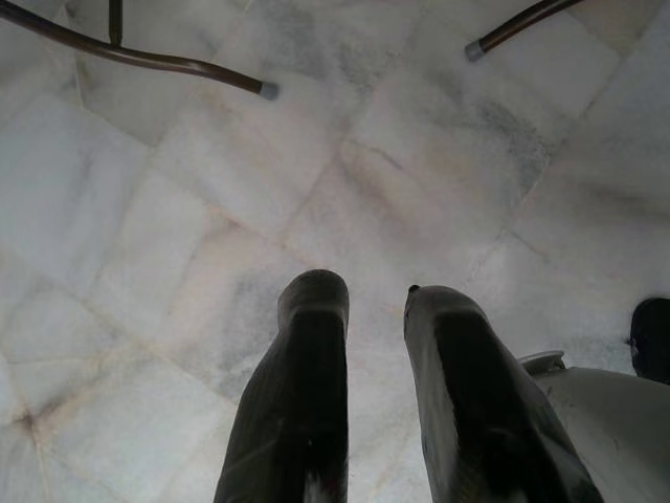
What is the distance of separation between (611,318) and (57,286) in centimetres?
87.3

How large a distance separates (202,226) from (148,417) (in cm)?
31.8

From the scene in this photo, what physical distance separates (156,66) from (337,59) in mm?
271

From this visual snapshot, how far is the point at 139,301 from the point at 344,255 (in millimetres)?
348

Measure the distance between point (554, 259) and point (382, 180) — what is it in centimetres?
27.2

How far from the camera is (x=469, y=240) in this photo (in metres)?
0.617

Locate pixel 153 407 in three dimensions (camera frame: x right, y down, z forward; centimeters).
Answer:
(-29.6, 25.0, 67.1)

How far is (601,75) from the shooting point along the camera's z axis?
605 mm

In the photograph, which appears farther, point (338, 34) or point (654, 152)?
point (338, 34)

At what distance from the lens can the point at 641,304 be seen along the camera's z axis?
0.573 meters

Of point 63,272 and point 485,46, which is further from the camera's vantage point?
point 63,272

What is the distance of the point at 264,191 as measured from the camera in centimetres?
67.1

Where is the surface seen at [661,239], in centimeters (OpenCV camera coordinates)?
(44.7, -1.6, 57.6)

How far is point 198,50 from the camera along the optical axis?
2.321 ft

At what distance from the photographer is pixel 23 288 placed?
0.726 m

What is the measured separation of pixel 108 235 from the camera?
2.326 feet

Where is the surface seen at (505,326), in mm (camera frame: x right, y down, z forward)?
(239, 108, 600)

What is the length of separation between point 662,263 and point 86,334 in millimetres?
885

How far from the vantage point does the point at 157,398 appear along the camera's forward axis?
2.202ft

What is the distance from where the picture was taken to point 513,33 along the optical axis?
0.583m
